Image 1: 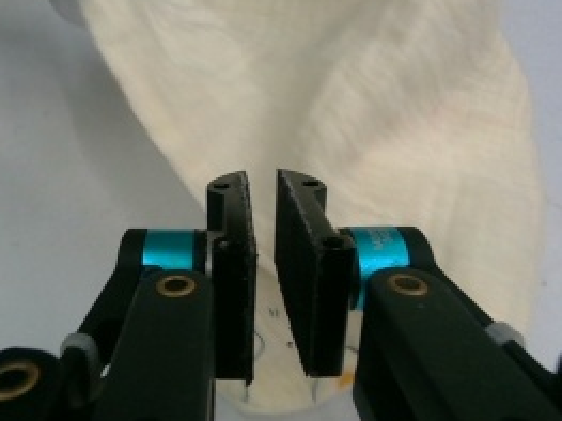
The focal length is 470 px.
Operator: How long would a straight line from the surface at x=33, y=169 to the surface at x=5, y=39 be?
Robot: Somewhere around 4.9 inches.
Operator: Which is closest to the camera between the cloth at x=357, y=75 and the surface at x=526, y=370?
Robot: The closer one is the surface at x=526, y=370.
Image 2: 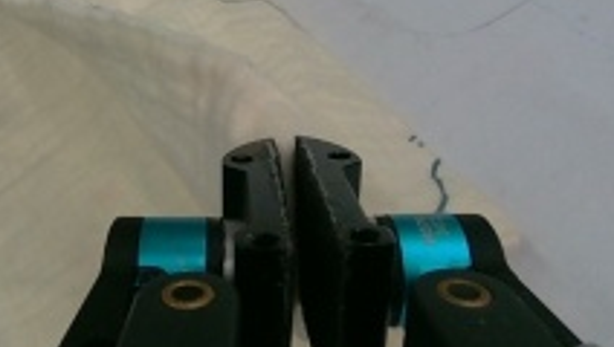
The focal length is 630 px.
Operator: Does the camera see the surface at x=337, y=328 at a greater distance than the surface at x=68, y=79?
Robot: no
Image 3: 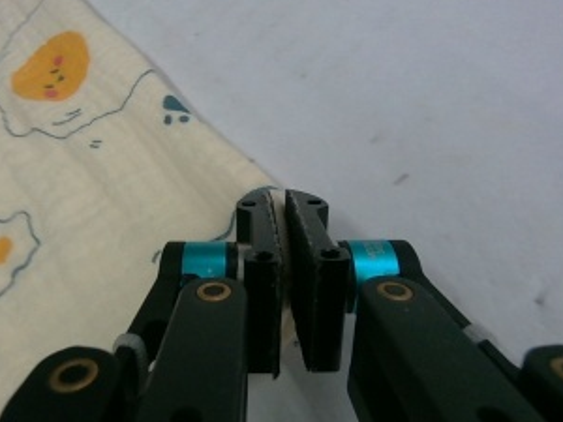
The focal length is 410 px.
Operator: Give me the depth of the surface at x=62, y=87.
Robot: About 6.2 inches.
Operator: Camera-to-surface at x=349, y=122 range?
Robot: Roughly 4.9 inches.
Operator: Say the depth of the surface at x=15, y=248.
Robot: It's about 5.1 inches away.
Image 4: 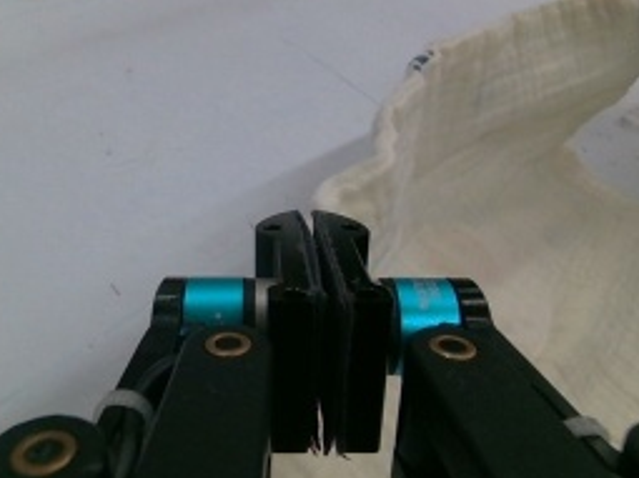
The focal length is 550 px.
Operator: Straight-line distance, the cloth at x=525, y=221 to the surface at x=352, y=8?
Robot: About 7.9 inches, straight-line.
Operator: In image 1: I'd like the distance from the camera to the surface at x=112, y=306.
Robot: About 2.8 inches from the camera.
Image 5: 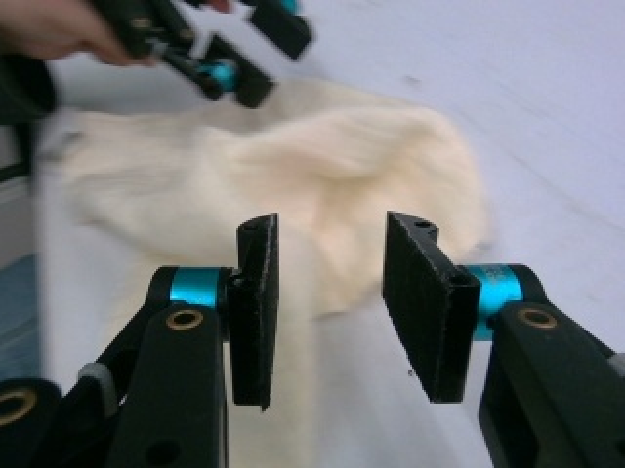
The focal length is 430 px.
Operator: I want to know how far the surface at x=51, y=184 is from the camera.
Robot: Approximately 11.0 inches.
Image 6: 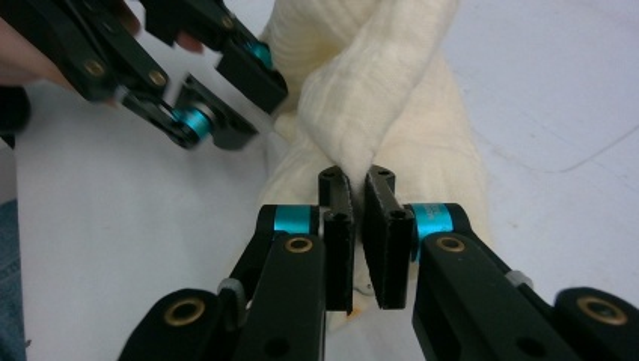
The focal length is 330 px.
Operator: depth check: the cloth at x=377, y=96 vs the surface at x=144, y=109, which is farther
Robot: The surface at x=144, y=109.
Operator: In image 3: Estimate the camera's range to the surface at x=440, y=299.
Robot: Maybe 3.0 inches.
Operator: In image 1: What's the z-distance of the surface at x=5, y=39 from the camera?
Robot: Roughly 10.9 inches from the viewpoint.
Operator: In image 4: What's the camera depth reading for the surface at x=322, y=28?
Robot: 14.1 inches from the camera.
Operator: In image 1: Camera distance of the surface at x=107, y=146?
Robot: Somewhere near 9.0 inches.
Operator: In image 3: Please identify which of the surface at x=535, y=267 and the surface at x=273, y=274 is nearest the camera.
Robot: The nearer one is the surface at x=273, y=274.
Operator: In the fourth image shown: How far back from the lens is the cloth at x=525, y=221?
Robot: Somewhere near 11.7 inches.
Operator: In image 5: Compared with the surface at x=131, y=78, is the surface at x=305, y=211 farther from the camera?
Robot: no
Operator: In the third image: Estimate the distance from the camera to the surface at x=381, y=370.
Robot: Around 2.5 inches.
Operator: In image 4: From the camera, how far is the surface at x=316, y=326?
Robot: 3.4 inches, roughly.
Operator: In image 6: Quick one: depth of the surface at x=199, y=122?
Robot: That's 6.0 inches.
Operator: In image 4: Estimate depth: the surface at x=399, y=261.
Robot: About 9.6 inches.
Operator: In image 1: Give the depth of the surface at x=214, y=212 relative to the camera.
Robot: Estimated at 3.7 inches.
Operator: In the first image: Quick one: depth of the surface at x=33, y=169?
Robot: The depth is 8.6 inches.
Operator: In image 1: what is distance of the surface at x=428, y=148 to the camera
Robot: Maybe 8.8 inches.
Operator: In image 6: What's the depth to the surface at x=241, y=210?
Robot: Its depth is about 7.2 inches.
